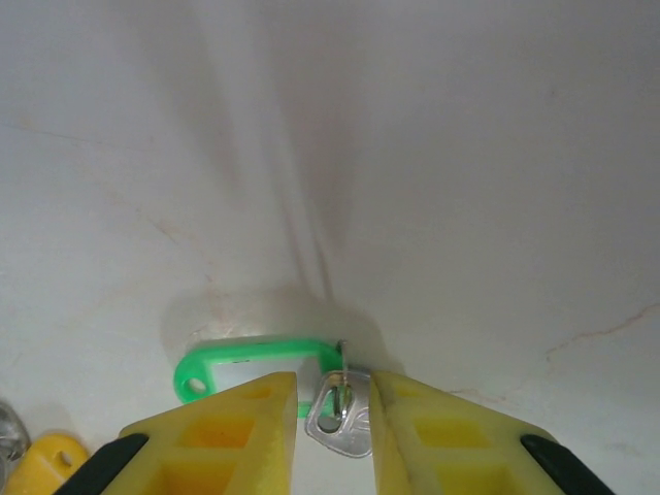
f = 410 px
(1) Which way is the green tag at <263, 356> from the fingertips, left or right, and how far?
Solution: 1.8cm to the left, more or less.
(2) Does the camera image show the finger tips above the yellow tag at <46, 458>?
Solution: Yes.
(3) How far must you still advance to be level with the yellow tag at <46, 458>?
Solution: Approx. 1.1cm.
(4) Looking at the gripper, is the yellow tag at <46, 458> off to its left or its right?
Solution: Pretty sure it's left.
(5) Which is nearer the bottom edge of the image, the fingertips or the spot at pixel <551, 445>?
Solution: The spot at pixel <551, 445> is nearer the bottom of the image than the fingertips.
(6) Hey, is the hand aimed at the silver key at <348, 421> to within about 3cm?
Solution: yes
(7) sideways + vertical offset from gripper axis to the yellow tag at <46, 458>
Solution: Go 8.7cm to the left and 4.1cm down.
